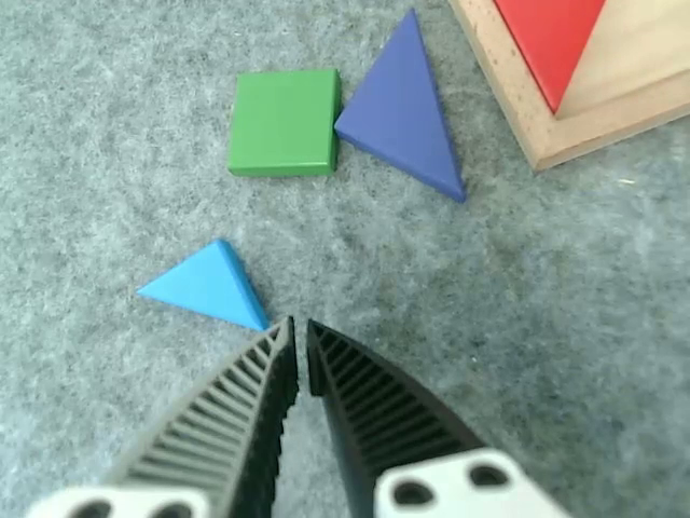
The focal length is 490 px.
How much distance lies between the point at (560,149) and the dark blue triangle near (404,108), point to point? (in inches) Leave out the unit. 2
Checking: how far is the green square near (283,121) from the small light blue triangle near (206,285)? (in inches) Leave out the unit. 2
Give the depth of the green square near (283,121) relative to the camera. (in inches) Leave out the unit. 6
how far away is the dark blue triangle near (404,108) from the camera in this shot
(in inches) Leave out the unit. 6
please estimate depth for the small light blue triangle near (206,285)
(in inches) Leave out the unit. 6
